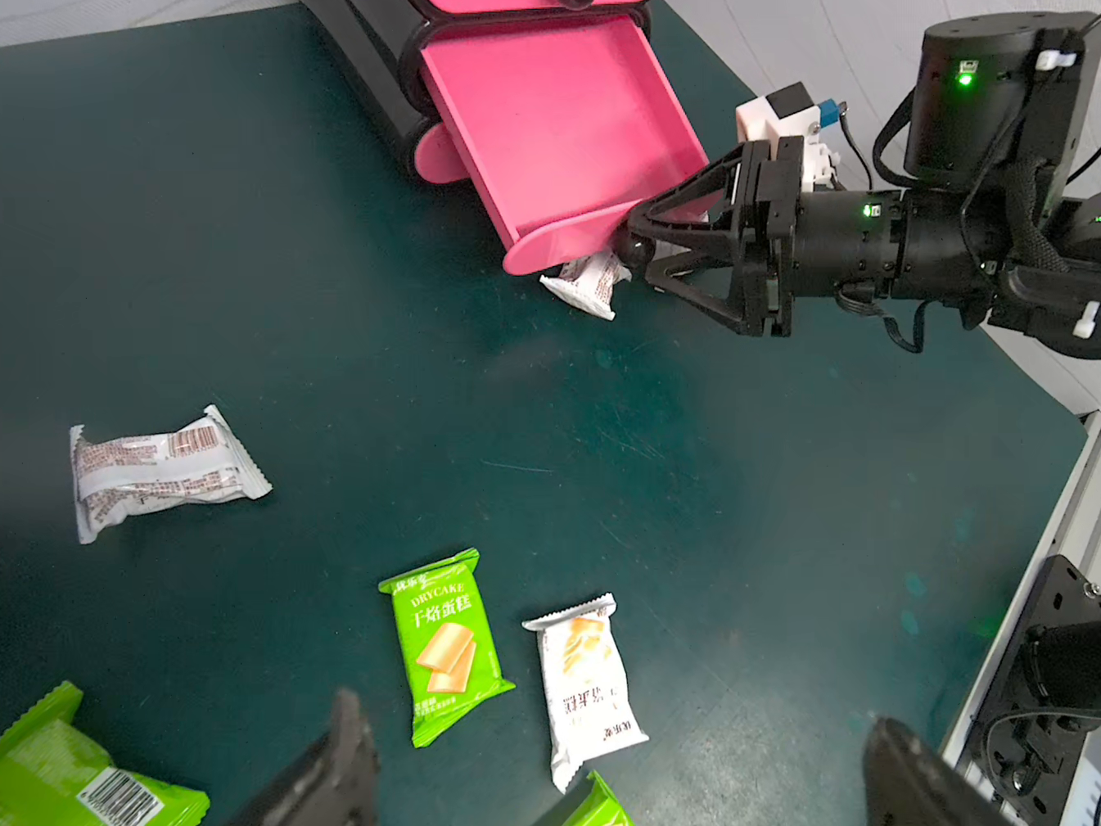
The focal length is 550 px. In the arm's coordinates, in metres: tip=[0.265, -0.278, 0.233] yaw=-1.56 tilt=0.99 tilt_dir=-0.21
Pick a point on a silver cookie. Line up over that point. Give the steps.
Silver cookie: pixel (166, 471)
Spot straight below the gripper: (484, 747)
Gap right in the picture ≈ -0.168 m
Gap up in the picture ≈ 0.112 m
Picture right, in the arm's axes = (cos(yaw), sin(yaw)) = (cos(-1.56), sin(-1.56)) = (0.011, -1.000)
Picture up, in the arm's axes = (-sin(yaw), cos(yaw)) = (1.000, 0.011)
Move = gap right * picture right + gap up * picture up = -0.168 * (0.011, -1.000) + 0.112 * (1.000, 0.011) = (0.110, 0.169) m
Goal = tip + move = (0.265, -0.278) + (0.110, 0.169) = (0.375, -0.109) m
Length of the move = sqrt(0.110^2 + 0.169^2) = 0.202 m
Lined up already (within 0.02 m)? 0.202 >= 0.02, so no
